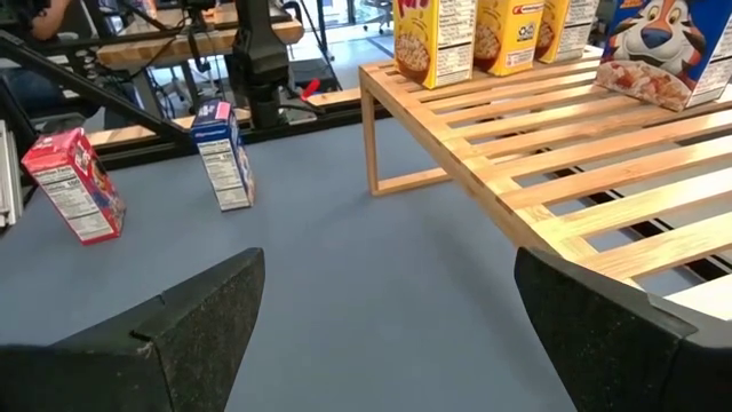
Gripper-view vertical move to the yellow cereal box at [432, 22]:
up
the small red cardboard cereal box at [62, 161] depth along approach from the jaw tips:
28.9cm
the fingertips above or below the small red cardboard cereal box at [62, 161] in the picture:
below
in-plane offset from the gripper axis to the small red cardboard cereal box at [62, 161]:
33.6cm left, 4.2cm down
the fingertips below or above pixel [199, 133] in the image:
below
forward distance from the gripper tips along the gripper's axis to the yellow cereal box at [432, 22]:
23.1cm
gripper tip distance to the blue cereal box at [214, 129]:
38.3cm
